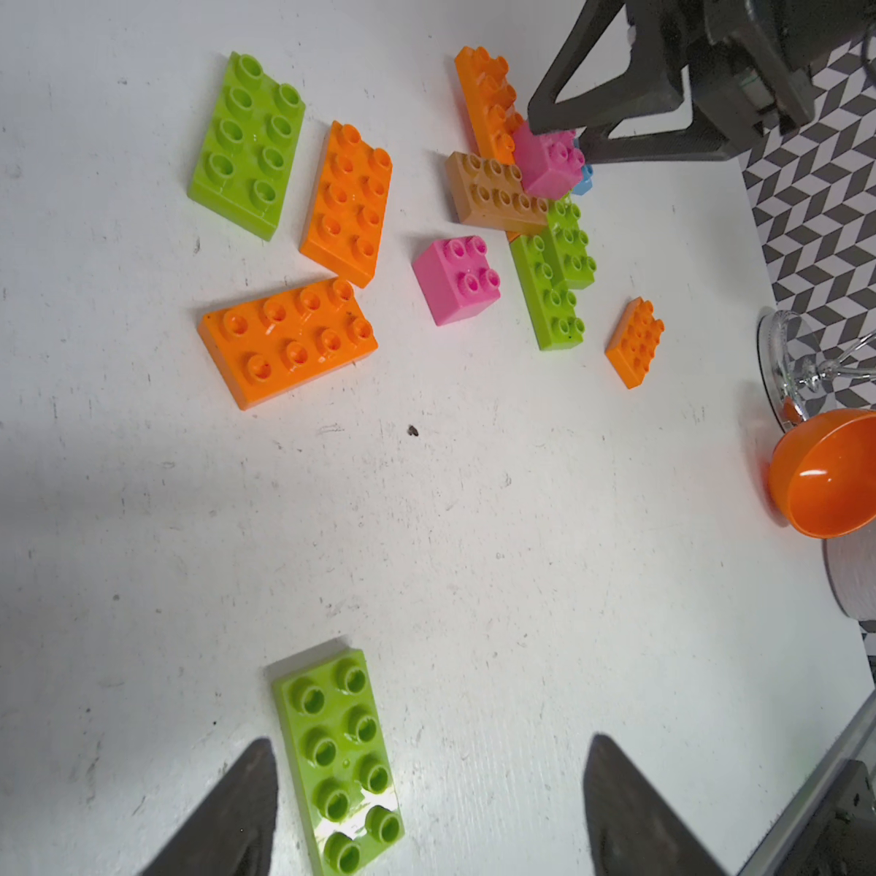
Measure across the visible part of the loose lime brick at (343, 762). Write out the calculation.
Physical size: about 3.4 cm
Edge pixels: (294, 774), (386, 753)
Size in the image = sqrt((386 - 294)^2 + (774 - 753)^2) = 94 px
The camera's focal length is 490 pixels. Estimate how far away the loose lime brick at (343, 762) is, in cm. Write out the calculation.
Distance from the camera = focal length * physical size / size in the image = 490 * 3.4 / 94 = 17.7 cm
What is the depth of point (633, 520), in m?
0.314
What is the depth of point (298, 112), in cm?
21.1
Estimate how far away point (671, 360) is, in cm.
38.7
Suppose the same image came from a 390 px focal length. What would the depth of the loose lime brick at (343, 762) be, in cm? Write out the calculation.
Distance from the camera = focal length * physical size / size in the image = 390 * 3.4 / 94 = 14.1 cm
